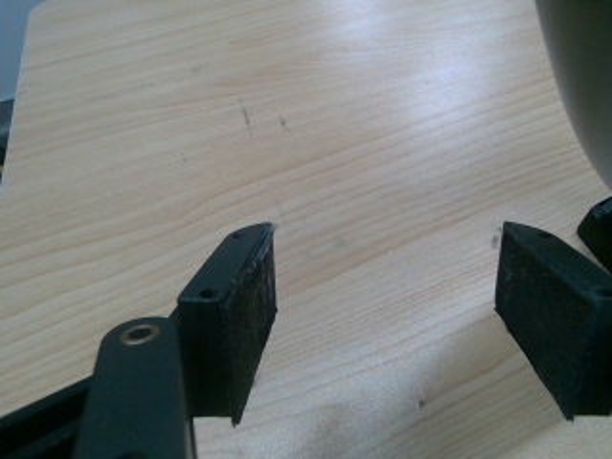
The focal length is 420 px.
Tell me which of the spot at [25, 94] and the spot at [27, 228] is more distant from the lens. The spot at [25, 94]
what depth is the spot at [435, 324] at 6.6 inches
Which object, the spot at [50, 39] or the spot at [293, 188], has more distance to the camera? The spot at [50, 39]
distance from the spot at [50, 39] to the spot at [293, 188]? 11.6 inches
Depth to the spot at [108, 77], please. 12.9 inches
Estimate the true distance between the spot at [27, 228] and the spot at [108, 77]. 5.7 inches
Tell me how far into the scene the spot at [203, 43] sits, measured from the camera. 13.4 inches
